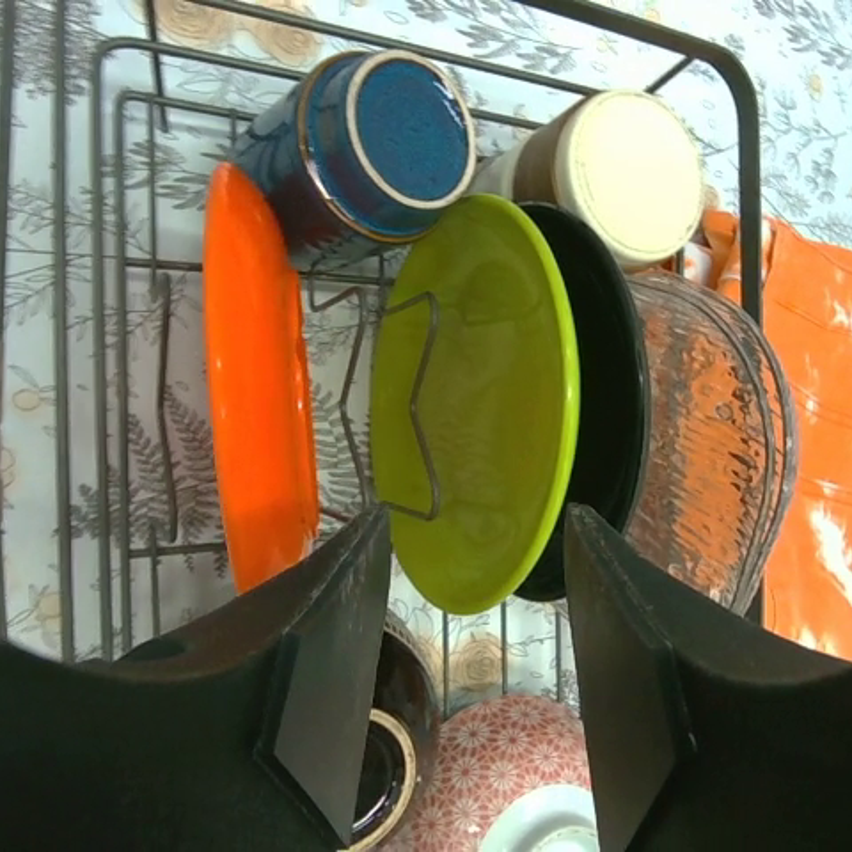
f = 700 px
Query: Could you say whether the green plate @ (474,391) or the dark blue mug is closer to the end effector tips?
Result: the green plate
Query: Could you say whether the dark grey plate @ (611,409) or the beige cup is closer to the end effector tips?
Result: the dark grey plate
